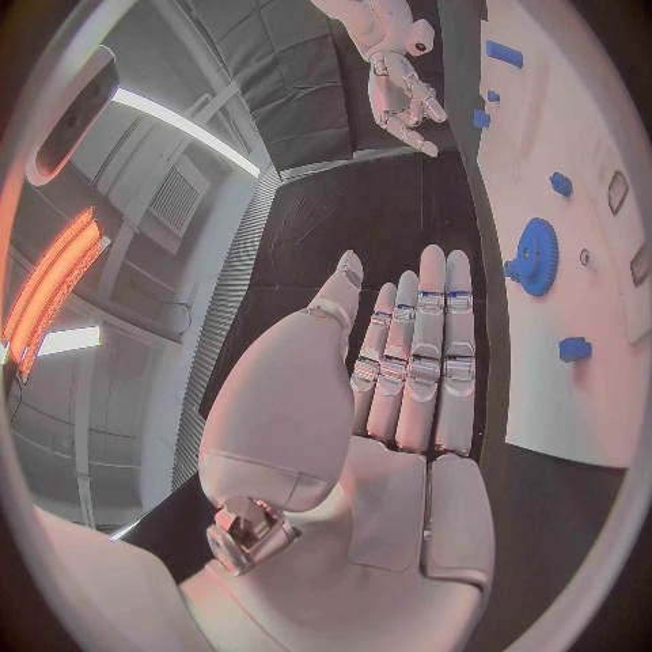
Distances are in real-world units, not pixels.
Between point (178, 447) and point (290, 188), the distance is 77.3in.
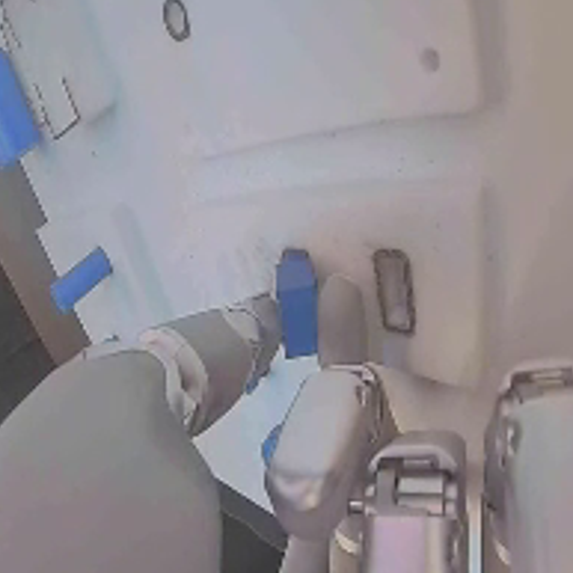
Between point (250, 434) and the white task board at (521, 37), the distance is 8.9in.
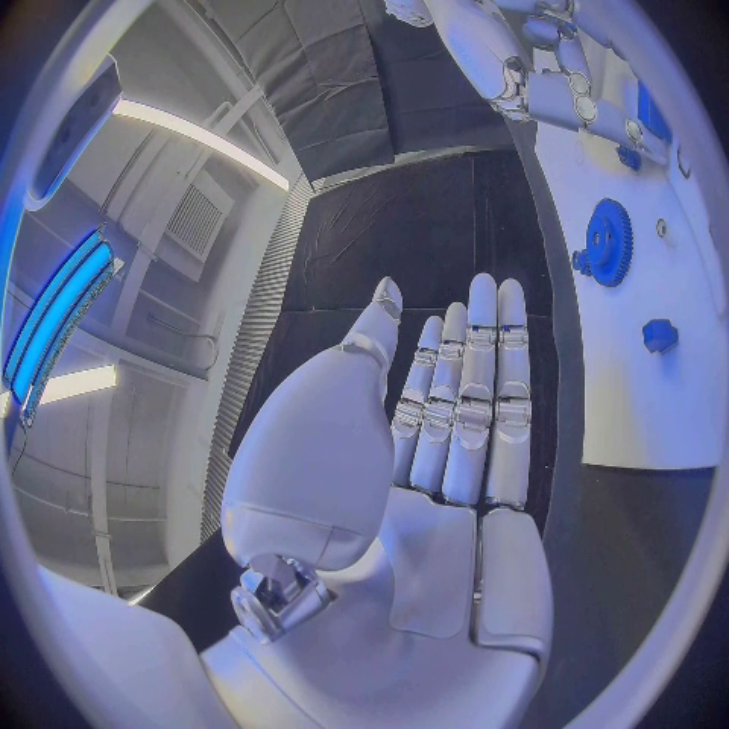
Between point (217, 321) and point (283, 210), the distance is 39.6in.
